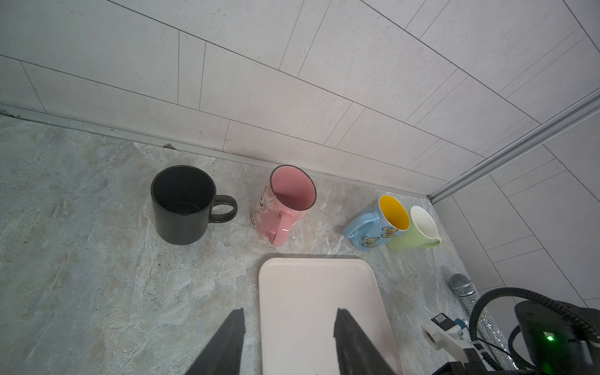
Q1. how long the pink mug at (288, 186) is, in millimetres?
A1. 133 millimetres

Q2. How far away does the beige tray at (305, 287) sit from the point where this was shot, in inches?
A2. 15.3 inches

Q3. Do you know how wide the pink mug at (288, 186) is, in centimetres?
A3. 7.5 centimetres

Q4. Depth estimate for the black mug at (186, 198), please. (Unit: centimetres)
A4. 35.7 centimetres

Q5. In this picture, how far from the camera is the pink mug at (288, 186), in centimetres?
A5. 39.7 centimetres

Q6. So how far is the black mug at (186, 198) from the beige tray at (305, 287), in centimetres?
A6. 25.7 centimetres

